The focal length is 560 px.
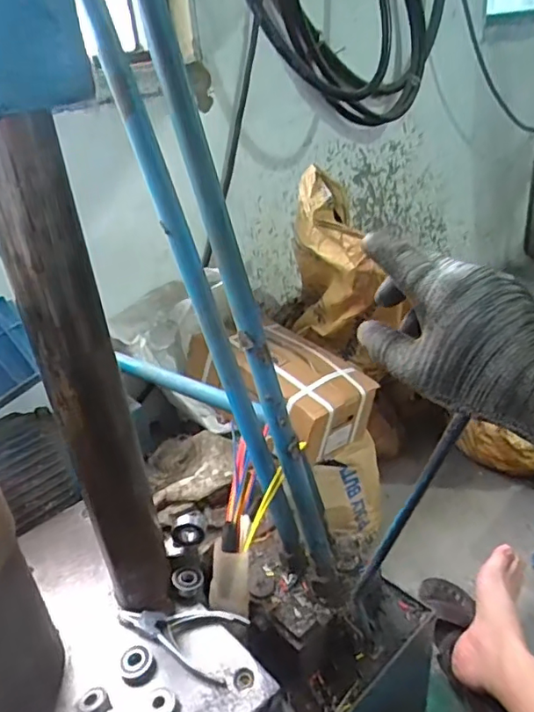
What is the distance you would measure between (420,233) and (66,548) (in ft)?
5.733

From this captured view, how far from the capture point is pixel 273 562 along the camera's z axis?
75.7cm

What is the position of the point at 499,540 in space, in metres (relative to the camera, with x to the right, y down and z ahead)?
(0.528, 0.418, 1.267)

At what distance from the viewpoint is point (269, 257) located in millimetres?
1501

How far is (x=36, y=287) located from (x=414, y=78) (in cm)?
149.4

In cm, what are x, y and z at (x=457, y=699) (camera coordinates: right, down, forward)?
(31.5, 56.9, 92.4)

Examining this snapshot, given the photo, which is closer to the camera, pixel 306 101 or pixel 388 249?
pixel 388 249

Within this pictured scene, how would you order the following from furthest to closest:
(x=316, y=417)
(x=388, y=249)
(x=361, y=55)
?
(x=361, y=55) → (x=316, y=417) → (x=388, y=249)

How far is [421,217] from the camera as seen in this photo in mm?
2015

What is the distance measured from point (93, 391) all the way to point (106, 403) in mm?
22

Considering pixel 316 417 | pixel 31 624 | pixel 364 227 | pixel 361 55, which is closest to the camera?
pixel 31 624

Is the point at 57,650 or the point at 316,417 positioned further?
the point at 316,417

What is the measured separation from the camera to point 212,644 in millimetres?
575

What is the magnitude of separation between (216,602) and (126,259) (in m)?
0.722

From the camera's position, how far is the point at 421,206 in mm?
1966

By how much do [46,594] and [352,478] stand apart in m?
0.684

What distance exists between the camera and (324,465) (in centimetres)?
116.4

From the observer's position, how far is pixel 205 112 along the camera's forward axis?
47.98 inches

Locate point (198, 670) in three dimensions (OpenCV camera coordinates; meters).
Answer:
(-0.068, 0.312, 0.553)

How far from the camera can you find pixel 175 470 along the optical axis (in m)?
1.005

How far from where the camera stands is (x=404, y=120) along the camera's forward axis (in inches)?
67.61

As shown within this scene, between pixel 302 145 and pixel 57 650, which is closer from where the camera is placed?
pixel 57 650

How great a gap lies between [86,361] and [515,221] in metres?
2.563
